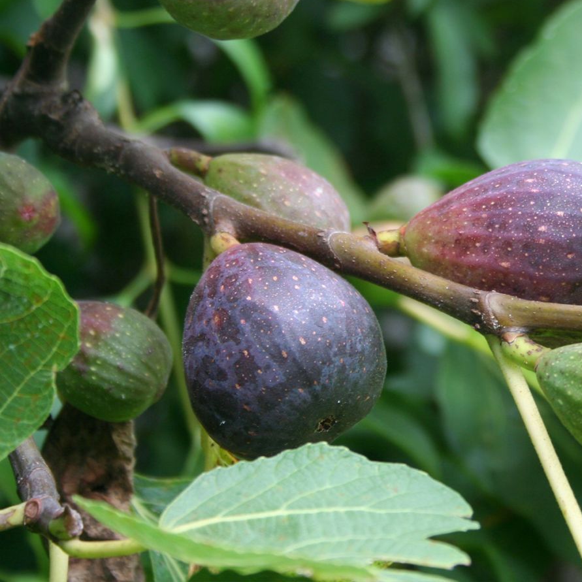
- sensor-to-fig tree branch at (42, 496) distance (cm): 29
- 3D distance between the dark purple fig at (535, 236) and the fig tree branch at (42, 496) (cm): 12
